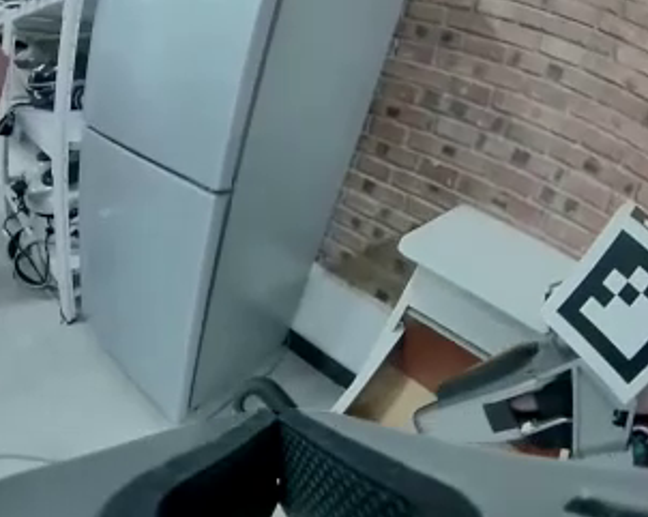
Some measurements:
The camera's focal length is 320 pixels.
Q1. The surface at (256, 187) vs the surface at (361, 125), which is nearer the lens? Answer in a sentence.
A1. Of the surface at (256, 187) and the surface at (361, 125), the shallower in depth is the surface at (256, 187).

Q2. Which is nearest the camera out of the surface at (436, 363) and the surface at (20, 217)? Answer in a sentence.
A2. Looking at the surface at (436, 363) and the surface at (20, 217), what sits nearer the lens is the surface at (436, 363).

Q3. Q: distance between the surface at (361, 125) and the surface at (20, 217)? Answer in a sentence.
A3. A string stretched from the surface at (361, 125) to the surface at (20, 217) would measure 49.8 inches.

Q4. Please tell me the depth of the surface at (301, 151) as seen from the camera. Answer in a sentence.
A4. Looking through the camera, the surface at (301, 151) is about 26.1 inches away.

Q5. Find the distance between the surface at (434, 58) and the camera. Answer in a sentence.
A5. The surface at (434, 58) lies at roughly 32.1 inches from the camera.

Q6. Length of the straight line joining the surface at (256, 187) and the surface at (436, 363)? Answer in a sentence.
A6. Going straight from the surface at (256, 187) to the surface at (436, 363) covers 16.9 inches.

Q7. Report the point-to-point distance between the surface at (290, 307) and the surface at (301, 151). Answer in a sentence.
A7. The surface at (290, 307) and the surface at (301, 151) sit about 23.8 inches from each other.

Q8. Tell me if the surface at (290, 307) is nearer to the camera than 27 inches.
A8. No.

